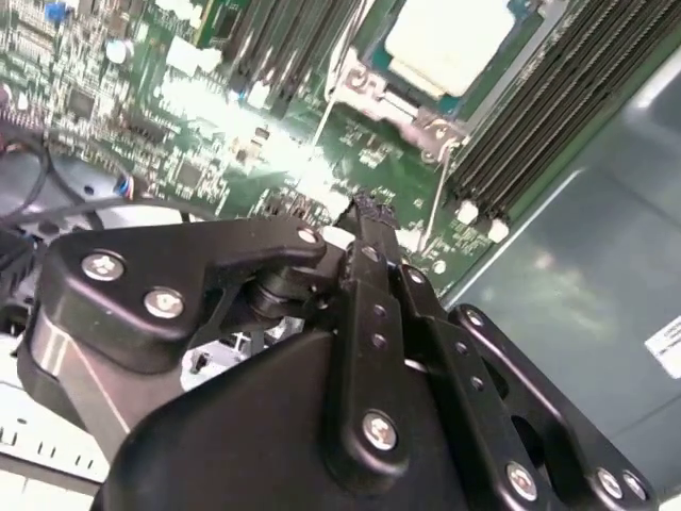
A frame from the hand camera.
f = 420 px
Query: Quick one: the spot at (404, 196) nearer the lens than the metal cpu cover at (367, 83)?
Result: No
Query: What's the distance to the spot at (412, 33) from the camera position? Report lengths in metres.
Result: Approx. 0.175 m
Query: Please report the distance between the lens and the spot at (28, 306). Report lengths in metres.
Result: Approx. 0.210 m
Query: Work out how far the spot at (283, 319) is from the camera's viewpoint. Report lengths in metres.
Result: Approx. 0.115 m
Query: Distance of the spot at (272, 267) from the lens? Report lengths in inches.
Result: Approx. 4.2 in
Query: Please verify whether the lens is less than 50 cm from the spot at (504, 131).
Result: Yes
